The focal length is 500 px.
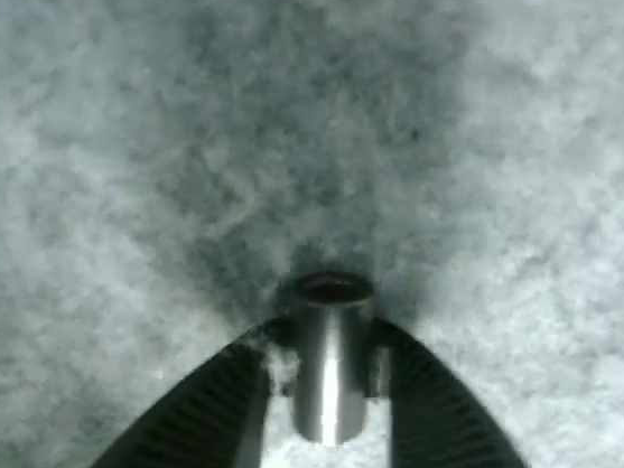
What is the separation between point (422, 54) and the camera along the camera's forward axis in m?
0.104

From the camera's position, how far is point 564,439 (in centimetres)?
13.0

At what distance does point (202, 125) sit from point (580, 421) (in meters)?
0.120

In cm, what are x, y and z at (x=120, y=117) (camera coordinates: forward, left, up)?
(10.9, 4.0, 2.5)

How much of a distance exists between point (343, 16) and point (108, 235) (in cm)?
7.0

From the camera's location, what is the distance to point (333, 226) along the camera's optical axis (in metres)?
0.116

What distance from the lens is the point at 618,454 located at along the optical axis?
0.131 m

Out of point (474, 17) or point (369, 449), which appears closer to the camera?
point (474, 17)

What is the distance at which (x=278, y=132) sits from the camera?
0.358 feet

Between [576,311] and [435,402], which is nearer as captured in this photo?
[435,402]

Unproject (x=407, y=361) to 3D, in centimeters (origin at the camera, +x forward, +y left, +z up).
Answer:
(10.8, -2.1, -2.7)

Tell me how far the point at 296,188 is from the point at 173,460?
0.059 metres

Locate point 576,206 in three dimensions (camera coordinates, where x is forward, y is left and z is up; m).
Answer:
(0.113, -0.060, 0.006)

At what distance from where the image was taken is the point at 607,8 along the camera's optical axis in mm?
101

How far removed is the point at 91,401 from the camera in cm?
13.0

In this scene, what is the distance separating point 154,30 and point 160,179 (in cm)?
3.0

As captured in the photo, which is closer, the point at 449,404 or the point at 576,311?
the point at 449,404

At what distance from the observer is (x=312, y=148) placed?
0.361 feet

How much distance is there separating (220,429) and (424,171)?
6.7 centimetres

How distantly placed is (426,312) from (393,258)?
17mm

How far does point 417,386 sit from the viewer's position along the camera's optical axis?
0.100 meters
